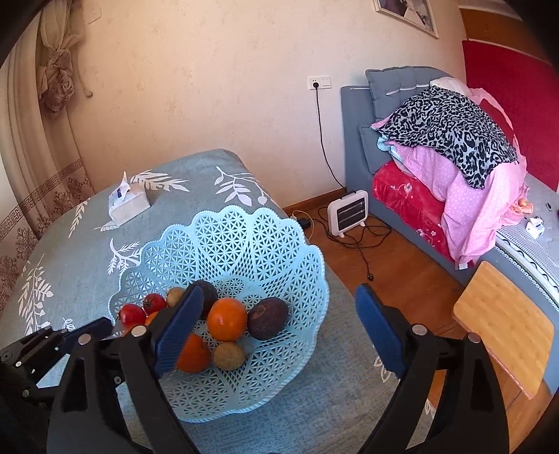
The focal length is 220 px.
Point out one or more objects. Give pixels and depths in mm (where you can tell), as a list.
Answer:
- small white heater [347,213]: 1276 mm
- wooden stool [503,328]

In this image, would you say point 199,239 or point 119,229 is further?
point 119,229

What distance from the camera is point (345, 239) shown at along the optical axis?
4.372 feet

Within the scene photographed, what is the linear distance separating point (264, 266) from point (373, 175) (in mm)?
1330

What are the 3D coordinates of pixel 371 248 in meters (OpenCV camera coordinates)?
(0.583, 0.116, 1.234)

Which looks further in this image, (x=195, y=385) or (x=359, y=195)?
(x=359, y=195)

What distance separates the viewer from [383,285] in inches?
40.04

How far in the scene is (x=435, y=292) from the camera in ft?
2.918

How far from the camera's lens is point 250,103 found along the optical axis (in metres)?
1.085

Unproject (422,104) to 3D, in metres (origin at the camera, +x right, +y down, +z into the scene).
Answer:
(0.923, -0.789, 0.954)

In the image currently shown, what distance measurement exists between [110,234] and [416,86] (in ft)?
6.283

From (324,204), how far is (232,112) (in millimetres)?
956

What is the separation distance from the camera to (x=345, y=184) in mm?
1624

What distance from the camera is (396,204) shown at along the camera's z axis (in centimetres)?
114.7

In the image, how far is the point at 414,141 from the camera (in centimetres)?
93.7

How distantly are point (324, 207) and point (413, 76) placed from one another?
4.285ft

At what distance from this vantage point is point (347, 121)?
1.298m

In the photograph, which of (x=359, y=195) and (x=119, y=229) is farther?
(x=359, y=195)
